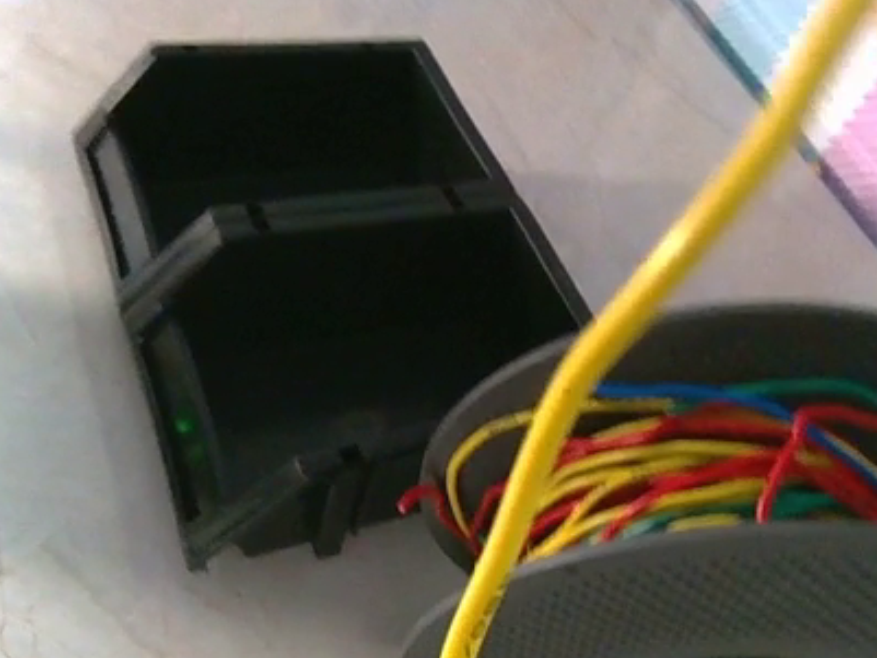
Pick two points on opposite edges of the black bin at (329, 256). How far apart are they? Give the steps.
Real size ≈ 18.2 cm
Edge pixels: (130, 331), (535, 222)
Size in the image = √((535 − 130)² + (331 − 222)²) = 419 px
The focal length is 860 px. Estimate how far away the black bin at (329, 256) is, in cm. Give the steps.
Distance = focal length × real size ÷ size in the image = 860 × 18.2 ÷ 419 = 37.4 cm
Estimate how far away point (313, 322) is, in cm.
40.0
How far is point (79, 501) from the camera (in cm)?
34.6
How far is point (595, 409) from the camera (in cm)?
24.0
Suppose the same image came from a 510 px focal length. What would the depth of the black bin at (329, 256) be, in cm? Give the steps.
Distance = focal length × real size ÷ size in the image = 510 × 18.2 ÷ 419 = 22.2 cm
